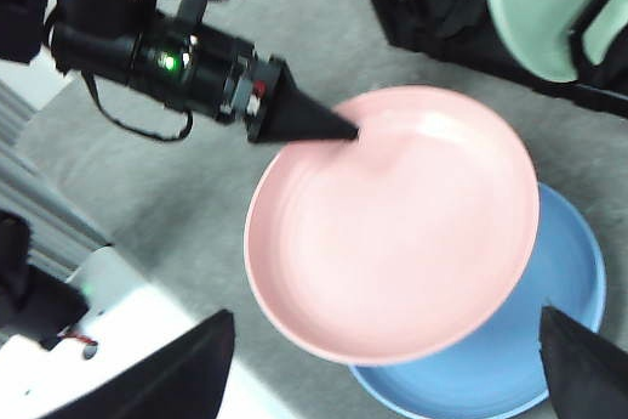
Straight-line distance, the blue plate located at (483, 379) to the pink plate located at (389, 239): 11.6 centimeters.
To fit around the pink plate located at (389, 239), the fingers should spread 19.7 centimeters.
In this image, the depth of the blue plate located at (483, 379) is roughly 37.7 centimeters.
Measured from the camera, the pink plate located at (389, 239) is 37.1 centimeters away.
